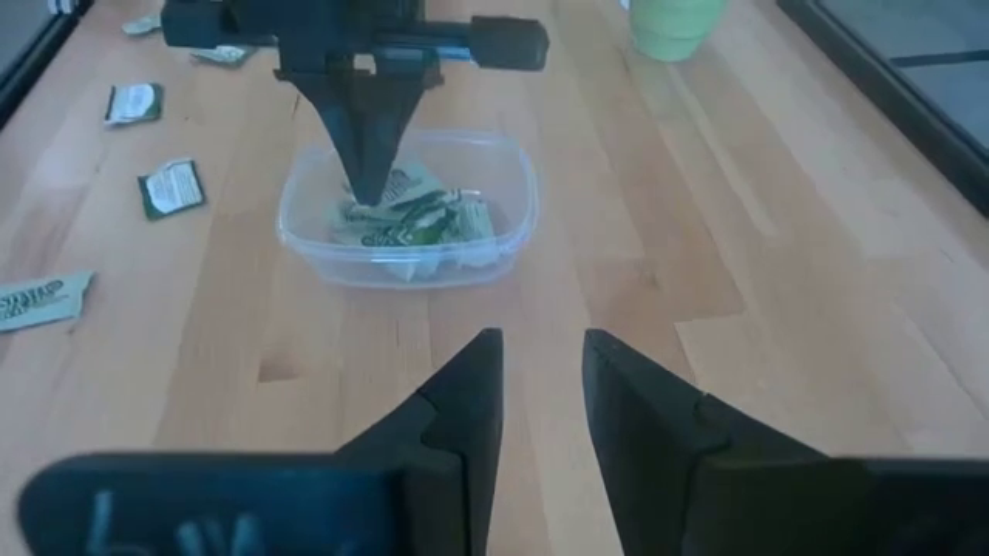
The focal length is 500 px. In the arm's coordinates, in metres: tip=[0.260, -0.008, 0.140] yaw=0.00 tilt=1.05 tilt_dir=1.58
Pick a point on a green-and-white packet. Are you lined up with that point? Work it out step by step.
Green-and-white packet: pixel (39, 301)
Spot straight below the gripper: (518, 529)
Gap right in the image: about -0.281 m
Gap up in the image: about 0.119 m
Image right, in the arm's axes = (cos(yaw), sin(yaw)) = (cos(0.00), sin(0.00)) = (1.000, 0.000)
Image up, in the arm's axes = (-sin(yaw), cos(yaw)) = (0.000, 1.000)
Move = gap right * image right + gap up * image up = -0.281 * (1.000, 0.000) + 0.119 * (0.000, 1.000) = (-0.281, 0.119) m
New position = tip + move = (0.260, -0.008) + (-0.281, 0.119) = (-0.021, 0.111) m
Distance to move = sqrt((-0.281)^2 + 0.119^2) = 0.305 m
Lined up (within 0.02 m)? 0.305 >= 0.02, so no
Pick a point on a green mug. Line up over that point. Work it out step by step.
Green mug: pixel (671, 36)
Spot straight below the gripper: (518, 529)
Gap right in the image: about 0.139 m
Gap up in the image: about 0.381 m
Image right, in the arm's axes = (cos(yaw), sin(yaw)) = (cos(0.00), sin(0.00)) = (1.000, 0.000)
Image up, in the arm's axes = (-sin(yaw), cos(yaw)) = (0.000, 1.000)
Move = gap right * image right + gap up * image up = 0.139 * (1.000, 0.000) + 0.381 * (0.000, 1.000) = (0.139, 0.381) m
New position = tip + move = (0.260, -0.008) + (0.139, 0.381) = (0.399, 0.373) m
Distance to move = sqrt(0.139^2 + 0.381^2) = 0.406 m
Lined up before the move (within 0.02 m)? 0.406 >= 0.02, so no
